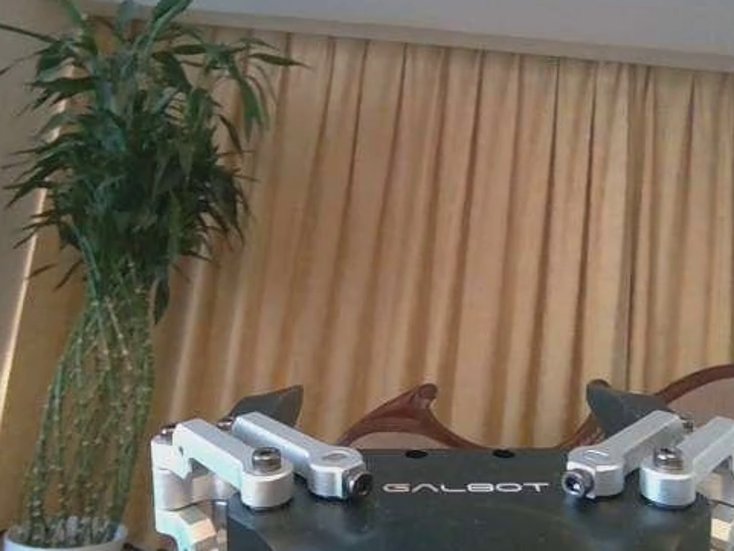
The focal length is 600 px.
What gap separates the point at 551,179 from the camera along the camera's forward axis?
251.5 cm

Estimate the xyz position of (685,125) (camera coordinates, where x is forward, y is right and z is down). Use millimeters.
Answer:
(2500, 1393, -654)

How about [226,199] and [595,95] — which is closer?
[226,199]

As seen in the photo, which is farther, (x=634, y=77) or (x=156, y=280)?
(x=634, y=77)

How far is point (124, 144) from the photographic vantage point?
1.873 meters

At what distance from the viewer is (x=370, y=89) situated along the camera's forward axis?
265.3cm

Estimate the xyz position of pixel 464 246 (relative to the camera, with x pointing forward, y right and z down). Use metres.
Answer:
(2.531, 0.416, -0.124)

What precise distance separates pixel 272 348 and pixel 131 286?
758mm

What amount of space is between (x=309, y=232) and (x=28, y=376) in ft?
4.353

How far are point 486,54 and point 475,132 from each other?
1.183 ft

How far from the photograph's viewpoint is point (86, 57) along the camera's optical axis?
71.80 inches

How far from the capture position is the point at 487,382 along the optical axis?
2438mm

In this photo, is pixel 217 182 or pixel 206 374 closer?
pixel 217 182

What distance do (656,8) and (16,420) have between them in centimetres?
298.4

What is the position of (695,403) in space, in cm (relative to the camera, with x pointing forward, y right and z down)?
(181.6, 102.9, 40.3)

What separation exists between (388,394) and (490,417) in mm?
426

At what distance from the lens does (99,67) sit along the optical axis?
1.873 metres

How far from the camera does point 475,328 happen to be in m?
2.475

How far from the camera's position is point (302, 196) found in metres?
2.628

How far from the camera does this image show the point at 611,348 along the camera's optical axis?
7.709ft

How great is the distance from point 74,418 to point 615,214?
2.151m
